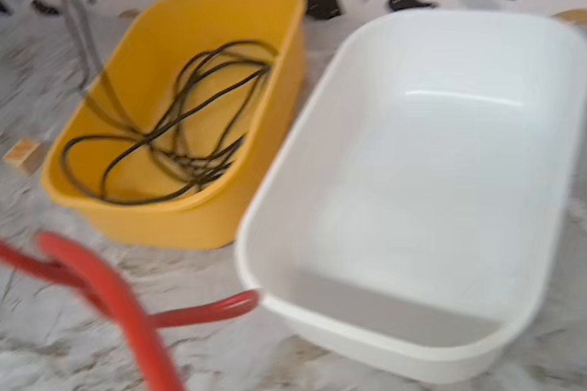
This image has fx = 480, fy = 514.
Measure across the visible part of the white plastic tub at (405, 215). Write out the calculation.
Actual span: about 16.3 cm
Edges: (282, 148), (562, 219)
Span in the image = sqrt((562 - 282)^2 + (219 - 148)^2) = 289 px
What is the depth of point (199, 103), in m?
0.453
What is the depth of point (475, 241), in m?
0.313
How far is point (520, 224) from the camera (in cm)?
31.1
